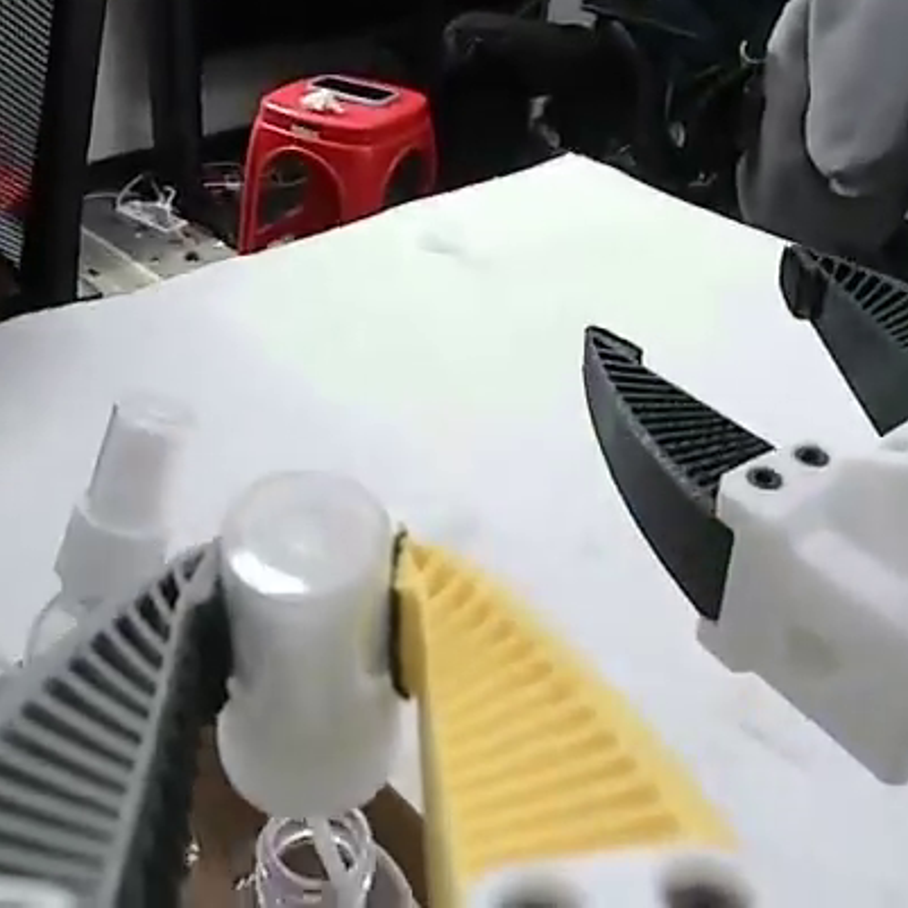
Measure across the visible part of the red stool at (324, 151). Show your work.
Physical span ≈ 34.4 cm
Opposite edges: (244, 175), (429, 121)
Apparent span = sqrt((429 - 244)^2 + (175 - 121)^2) = 193 px
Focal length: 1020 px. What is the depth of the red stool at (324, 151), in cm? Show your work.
Depth = focal length * physical span / apparent span = 1020 * 34.4 / 193 = 181.8 cm
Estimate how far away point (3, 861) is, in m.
0.080
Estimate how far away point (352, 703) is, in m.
0.126
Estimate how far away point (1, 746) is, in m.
0.091
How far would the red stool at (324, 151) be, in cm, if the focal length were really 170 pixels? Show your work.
Depth = focal length * physical span / apparent span = 170 * 34.4 / 193 = 30.3 cm
